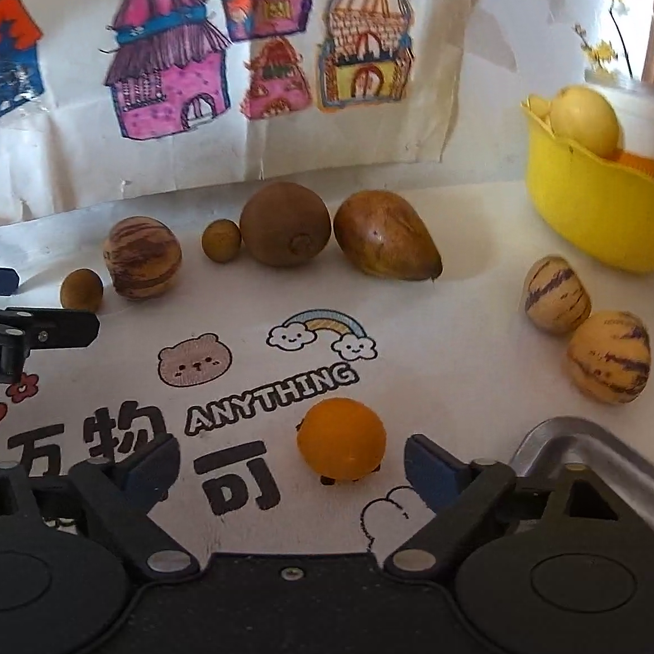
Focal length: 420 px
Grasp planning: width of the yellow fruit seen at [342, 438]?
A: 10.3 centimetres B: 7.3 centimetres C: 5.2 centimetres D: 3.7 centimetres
D
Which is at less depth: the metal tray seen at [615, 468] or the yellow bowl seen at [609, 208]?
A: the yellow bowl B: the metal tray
B
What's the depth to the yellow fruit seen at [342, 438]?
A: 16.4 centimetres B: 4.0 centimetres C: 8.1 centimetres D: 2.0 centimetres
A
